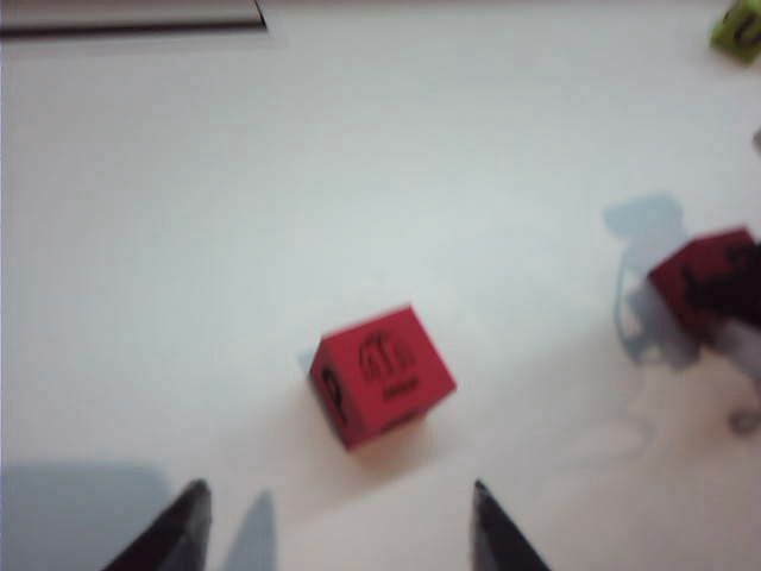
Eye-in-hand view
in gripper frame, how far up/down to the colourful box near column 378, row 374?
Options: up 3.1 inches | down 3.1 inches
down 3.1 inches

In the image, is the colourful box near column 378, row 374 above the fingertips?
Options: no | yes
yes

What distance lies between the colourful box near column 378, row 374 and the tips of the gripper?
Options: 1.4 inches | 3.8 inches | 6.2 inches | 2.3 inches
6.2 inches

